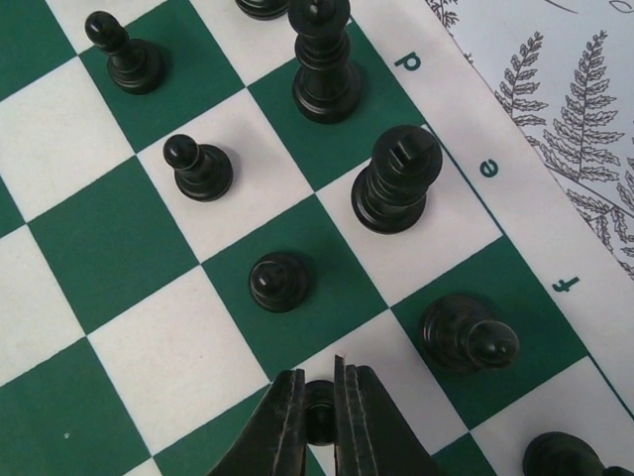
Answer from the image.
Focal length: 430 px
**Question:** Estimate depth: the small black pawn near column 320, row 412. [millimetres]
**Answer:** around 101 millimetres

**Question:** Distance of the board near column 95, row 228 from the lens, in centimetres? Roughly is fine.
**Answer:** around 12 centimetres

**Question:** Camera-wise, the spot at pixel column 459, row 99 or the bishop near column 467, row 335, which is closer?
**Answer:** the bishop near column 467, row 335

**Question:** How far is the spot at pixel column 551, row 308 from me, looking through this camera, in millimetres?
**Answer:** around 110 millimetres

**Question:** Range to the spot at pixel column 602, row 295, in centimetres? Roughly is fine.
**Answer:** around 11 centimetres

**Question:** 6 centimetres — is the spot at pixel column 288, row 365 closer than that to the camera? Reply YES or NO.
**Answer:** NO

